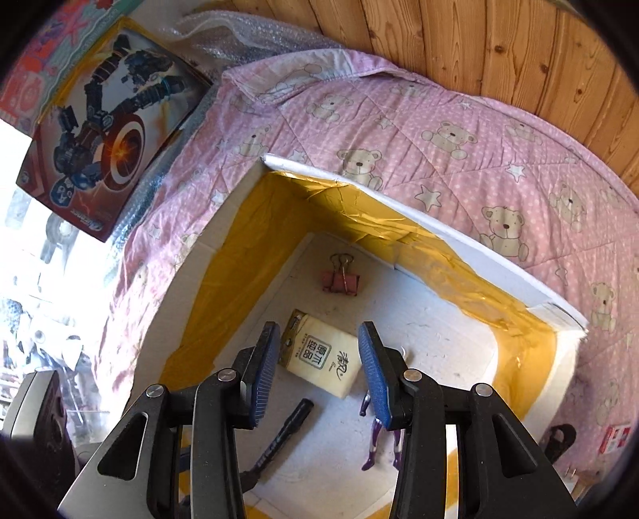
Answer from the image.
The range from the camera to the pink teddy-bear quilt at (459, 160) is 9.1 in.
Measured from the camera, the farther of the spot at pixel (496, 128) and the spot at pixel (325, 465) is the spot at pixel (496, 128).
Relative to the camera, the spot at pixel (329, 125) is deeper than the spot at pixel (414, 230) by 7.0 in.
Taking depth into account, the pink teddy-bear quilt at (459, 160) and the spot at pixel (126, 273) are 21.0 in apart.
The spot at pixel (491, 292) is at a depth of 4.6 in.
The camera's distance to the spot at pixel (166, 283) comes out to 12.4 in.
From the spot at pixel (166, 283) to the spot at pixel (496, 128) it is 20.3 in.
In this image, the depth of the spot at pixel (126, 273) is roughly 13.5 in.
